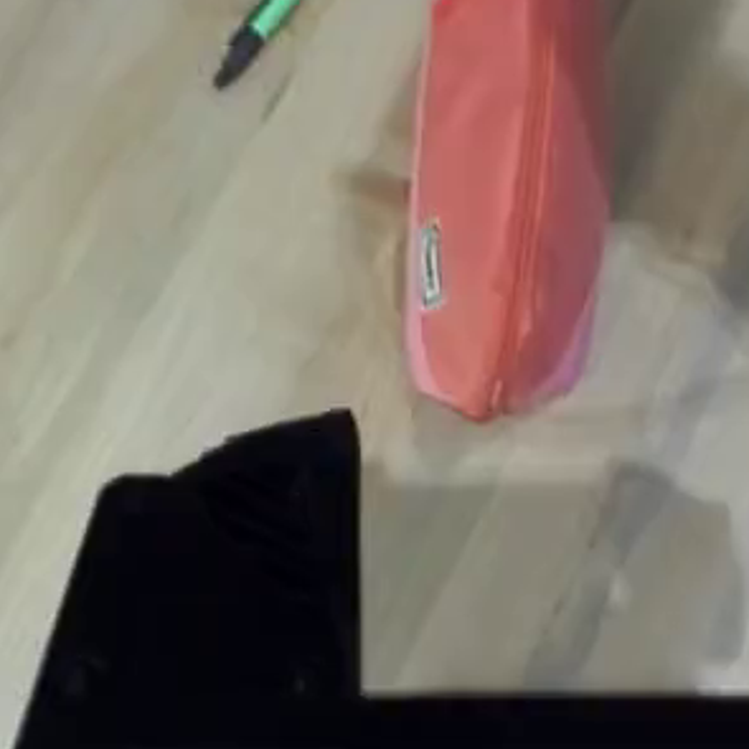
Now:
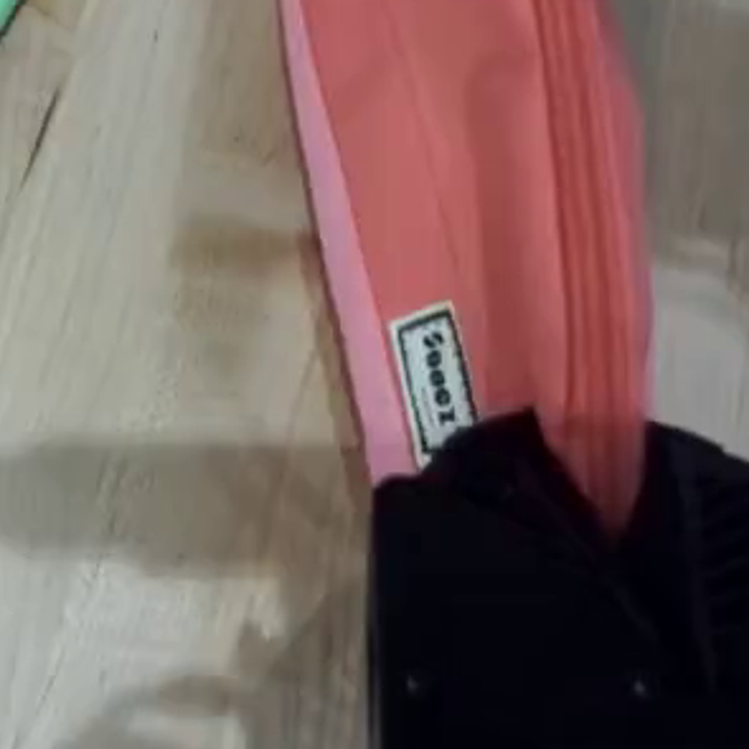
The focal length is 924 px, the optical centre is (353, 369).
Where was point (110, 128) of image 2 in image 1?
[313, 103]
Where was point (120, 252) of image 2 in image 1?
[302, 174]
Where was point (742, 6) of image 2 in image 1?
[744, 79]
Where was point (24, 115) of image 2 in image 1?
[267, 89]
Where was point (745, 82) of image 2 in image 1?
[730, 131]
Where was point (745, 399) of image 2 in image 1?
[667, 333]
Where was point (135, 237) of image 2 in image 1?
[312, 167]
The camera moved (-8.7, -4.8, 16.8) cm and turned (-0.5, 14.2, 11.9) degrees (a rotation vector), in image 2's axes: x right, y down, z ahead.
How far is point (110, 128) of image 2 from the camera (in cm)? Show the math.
Match in image 1: (313, 103)
Lens distortion: small
With the camera's turn undone = (313, 103) rotated by (0.5, -14.2, -11.9) degrees = (18, 120)
Parallax in x = 18 − 110 = -92 px
Pixels from centre = 18 − 353 = -335 px
Depth = (focal length × move right − pixels from centre × move ahead) / parallax = (924 × (-8.7) − (-335) × 16.8) / (-92) = (-8038.8 − (-5628)) / (-92) = -2410.8 / (-92) = 26.2 cm
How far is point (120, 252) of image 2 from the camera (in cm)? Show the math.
Match in image 1: (302, 174)
Lens distortion: small
With the camera's turn undone = (302, 174) rotated by (0.5, -14.2, -11.9) degrees = (22, 195)
Parallax in x = 22 − 120 = -98 px
Pixels from centre = 22 − 353 = -331 px
Depth = (focal length × move right − pixels from centre × move ahead) / parallax = (924 × (-8.7) − (-331) × 16.8) / (-98) = (-8038.8 − (-5560.8)) / (-98) = -2478 / (-98) = 25.3 cm
